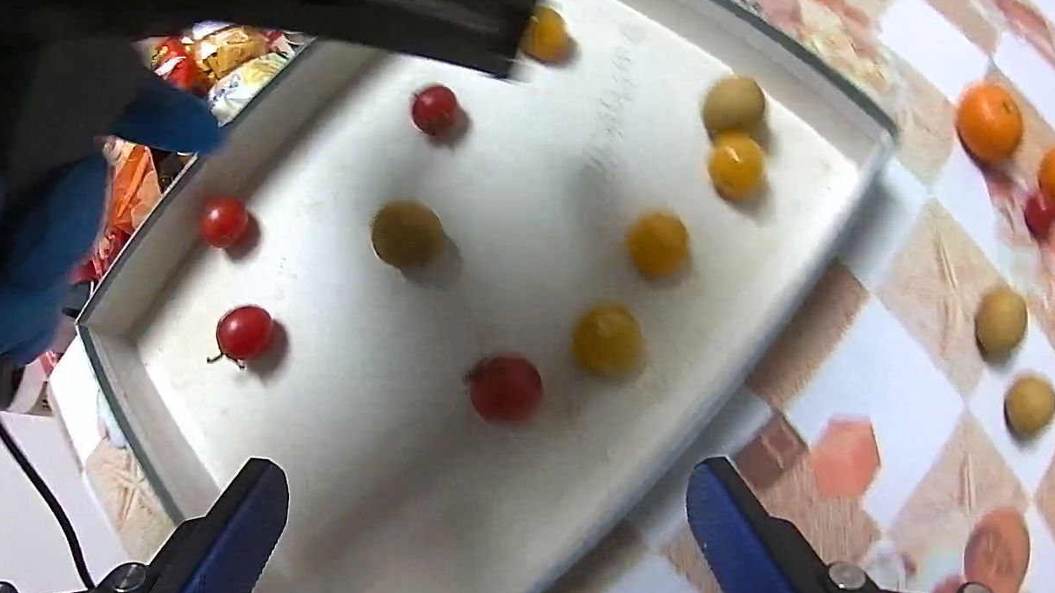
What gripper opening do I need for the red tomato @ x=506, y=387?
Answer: 2.3 centimeters
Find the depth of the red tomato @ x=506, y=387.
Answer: 16.6 centimeters
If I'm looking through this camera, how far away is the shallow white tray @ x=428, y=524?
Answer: 18.1 centimeters
